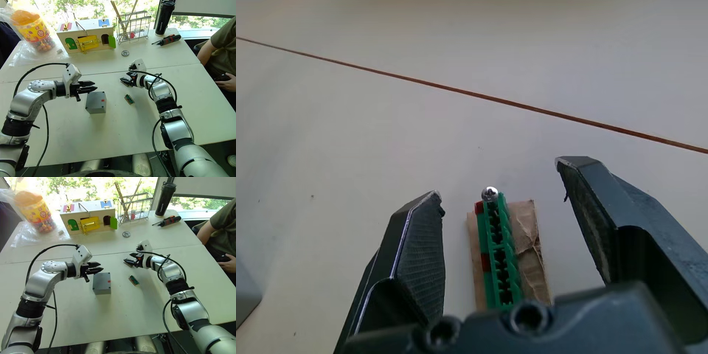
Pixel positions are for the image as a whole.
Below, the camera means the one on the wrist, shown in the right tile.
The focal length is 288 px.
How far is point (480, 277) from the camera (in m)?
0.10
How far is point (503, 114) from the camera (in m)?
0.14
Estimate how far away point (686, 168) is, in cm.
11.6
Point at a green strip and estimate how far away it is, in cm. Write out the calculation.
Pixel: (499, 252)
Edge pixels: (480, 249), (514, 245)
Size in pixels = sqrt((514 - 480)**2 + (249 - 245)**2) = 34 px
Real size ~ 1.2 cm
Distance from the camera = focal length * real size / size in pixels = 288 * 1.2 / 34 = 10.2 cm
